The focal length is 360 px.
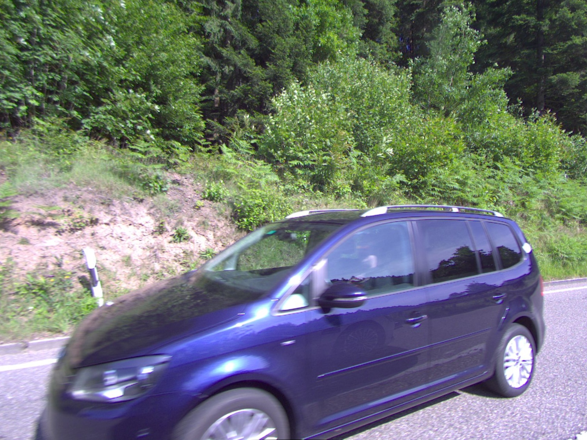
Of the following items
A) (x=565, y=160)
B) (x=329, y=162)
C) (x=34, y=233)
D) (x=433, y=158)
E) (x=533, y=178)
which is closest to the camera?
(x=34, y=233)

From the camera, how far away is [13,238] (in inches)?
211

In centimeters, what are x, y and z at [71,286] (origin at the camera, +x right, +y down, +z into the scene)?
(-309, 90, 509)

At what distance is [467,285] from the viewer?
2.57m

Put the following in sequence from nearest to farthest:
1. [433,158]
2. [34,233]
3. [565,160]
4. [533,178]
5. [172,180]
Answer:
[34,233] < [172,180] < [433,158] < [533,178] < [565,160]

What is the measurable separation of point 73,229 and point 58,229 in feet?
0.66

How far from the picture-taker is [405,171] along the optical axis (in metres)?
10.7

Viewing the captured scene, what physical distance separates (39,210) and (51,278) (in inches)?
50.3

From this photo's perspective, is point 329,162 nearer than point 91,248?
No

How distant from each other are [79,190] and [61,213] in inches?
22.1

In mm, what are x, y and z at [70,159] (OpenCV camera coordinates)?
(-4378, -1142, 7201)

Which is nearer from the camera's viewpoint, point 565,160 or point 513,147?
point 513,147

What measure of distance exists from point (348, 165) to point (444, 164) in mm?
3159

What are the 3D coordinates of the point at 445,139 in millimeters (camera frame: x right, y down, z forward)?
(4694, -2390, 11072)

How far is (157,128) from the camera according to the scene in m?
10.5

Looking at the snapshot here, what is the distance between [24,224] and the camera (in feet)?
18.4

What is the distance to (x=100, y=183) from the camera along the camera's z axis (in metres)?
6.60

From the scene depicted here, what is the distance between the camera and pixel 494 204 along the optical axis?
11246 millimetres

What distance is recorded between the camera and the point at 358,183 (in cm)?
989

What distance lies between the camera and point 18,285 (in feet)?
16.0

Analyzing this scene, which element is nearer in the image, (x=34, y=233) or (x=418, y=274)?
(x=418, y=274)

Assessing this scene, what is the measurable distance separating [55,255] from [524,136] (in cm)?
1618

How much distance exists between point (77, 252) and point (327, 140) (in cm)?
636
